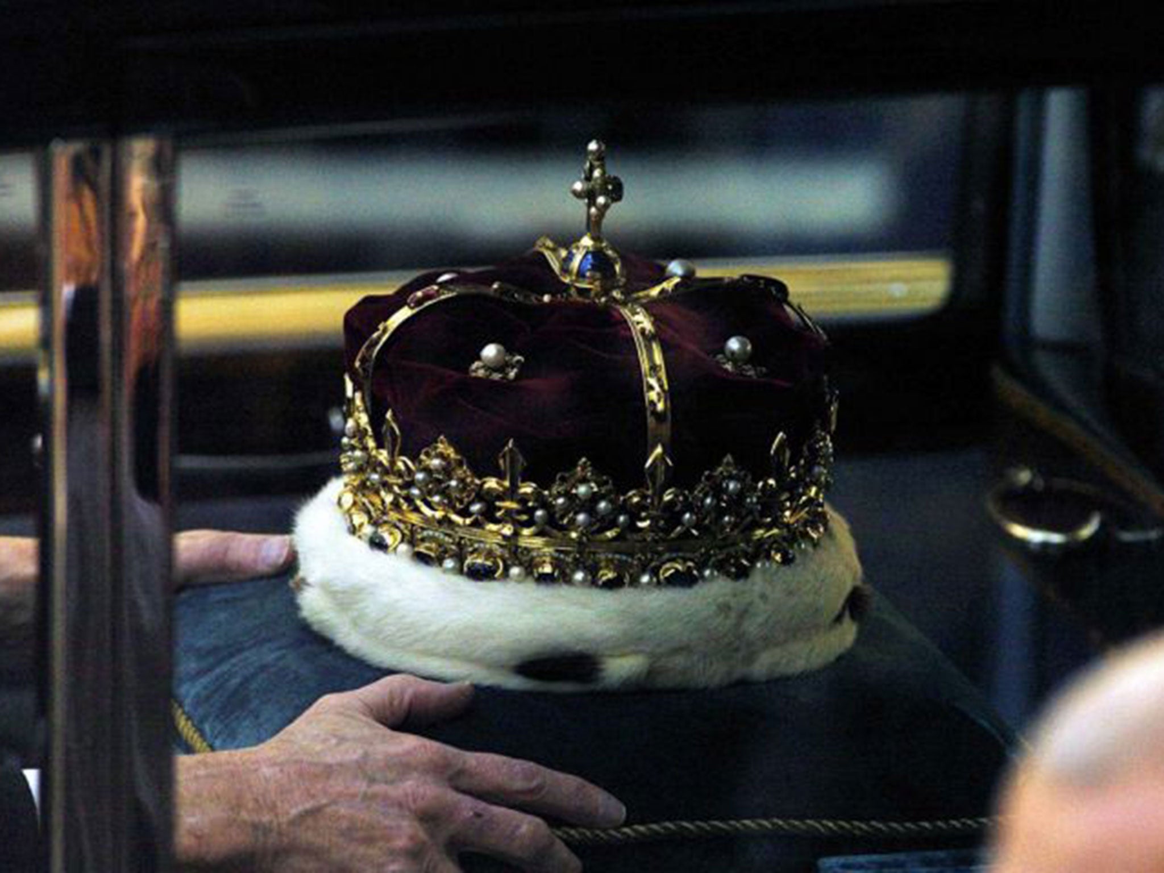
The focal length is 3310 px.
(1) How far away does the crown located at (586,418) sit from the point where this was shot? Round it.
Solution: 1.3m.
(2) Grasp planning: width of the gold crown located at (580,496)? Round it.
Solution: 0.2m.
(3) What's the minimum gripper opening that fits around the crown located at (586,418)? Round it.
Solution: 0.2m.
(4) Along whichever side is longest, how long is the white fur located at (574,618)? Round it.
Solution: 0.2m.
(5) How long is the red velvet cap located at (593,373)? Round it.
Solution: 0.2m.
